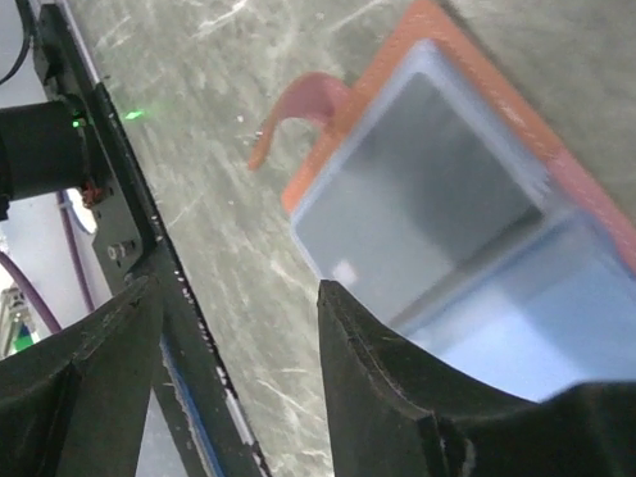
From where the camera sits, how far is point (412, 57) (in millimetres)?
160

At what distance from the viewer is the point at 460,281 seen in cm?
16.9

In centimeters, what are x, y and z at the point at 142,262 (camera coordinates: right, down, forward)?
(-12.0, 1.6, 37.2)

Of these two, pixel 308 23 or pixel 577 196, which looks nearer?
pixel 577 196

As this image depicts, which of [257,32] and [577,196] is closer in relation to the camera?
[577,196]

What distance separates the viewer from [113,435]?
3.85 inches

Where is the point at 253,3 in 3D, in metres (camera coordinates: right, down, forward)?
(-0.026, -0.095, 0.220)

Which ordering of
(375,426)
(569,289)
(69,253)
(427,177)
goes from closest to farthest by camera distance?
(375,426) < (569,289) < (427,177) < (69,253)

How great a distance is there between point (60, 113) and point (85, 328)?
0.304 metres

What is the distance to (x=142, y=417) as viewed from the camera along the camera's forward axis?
123 millimetres

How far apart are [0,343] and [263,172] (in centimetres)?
84.9

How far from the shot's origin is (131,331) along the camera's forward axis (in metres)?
0.111

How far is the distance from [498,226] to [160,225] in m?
0.241

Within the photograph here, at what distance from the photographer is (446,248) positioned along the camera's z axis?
0.552 ft

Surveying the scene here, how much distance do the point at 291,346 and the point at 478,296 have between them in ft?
0.399

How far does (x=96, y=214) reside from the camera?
0.401m

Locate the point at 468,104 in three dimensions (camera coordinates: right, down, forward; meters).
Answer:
(0.040, -0.036, 0.152)

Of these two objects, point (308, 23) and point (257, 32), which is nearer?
point (308, 23)

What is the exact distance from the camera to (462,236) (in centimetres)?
16.3

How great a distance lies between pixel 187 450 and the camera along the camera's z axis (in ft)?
1.301

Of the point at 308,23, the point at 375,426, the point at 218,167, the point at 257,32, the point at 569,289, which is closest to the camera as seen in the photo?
the point at 375,426

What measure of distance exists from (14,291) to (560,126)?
78.6 cm

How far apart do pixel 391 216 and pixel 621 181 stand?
0.210 feet
